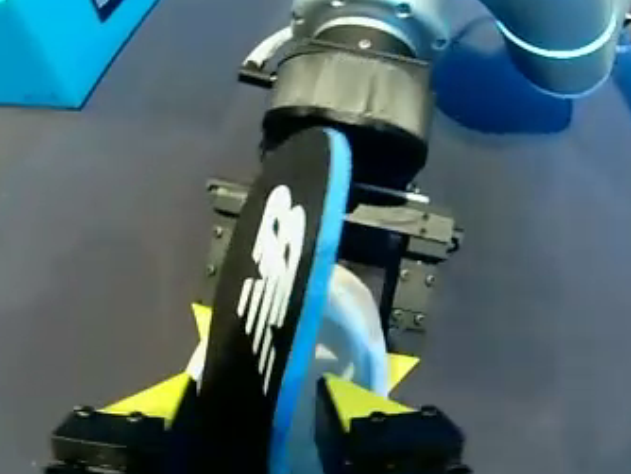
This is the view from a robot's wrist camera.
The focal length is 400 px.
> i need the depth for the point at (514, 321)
Approximately 9.7 inches
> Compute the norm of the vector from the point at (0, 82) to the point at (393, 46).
Approximately 14.5 inches
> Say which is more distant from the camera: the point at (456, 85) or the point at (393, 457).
The point at (456, 85)
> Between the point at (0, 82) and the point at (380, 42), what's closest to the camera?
The point at (380, 42)
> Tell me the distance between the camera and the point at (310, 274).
Approximately 3.5 inches
